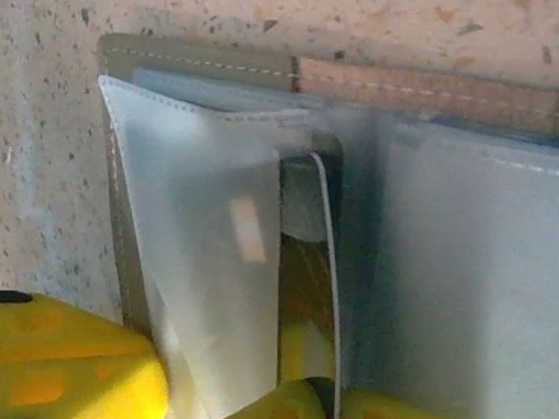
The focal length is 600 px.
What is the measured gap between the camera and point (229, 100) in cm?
11.6

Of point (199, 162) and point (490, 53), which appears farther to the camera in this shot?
point (199, 162)

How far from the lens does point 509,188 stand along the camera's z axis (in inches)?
3.12

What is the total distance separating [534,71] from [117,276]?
0.126 meters

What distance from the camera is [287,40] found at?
0.355ft

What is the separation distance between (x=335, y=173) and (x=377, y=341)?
3.0 cm

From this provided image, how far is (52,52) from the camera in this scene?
170mm

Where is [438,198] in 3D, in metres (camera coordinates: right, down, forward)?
(0.024, -0.002, 0.088)

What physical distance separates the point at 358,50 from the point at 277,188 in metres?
0.027

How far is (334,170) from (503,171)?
2.8cm

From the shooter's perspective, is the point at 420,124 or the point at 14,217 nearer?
the point at 420,124

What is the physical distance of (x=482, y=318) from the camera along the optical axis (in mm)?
86

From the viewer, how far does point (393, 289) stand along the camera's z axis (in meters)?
0.097

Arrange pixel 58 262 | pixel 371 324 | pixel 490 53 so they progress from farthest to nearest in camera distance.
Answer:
pixel 58 262 > pixel 371 324 > pixel 490 53

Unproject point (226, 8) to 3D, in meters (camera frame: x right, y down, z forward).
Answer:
(-0.010, -0.040, 0.118)

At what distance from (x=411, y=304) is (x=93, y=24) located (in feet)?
0.359

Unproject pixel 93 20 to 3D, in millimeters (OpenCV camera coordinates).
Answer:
(-47, -48, 153)

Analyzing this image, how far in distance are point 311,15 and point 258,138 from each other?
0.077 feet

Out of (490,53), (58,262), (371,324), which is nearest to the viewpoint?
(490,53)

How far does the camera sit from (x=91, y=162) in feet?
0.544

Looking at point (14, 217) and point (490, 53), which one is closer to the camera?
point (490, 53)

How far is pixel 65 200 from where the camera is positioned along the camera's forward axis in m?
0.181

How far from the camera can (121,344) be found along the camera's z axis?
0.474 feet
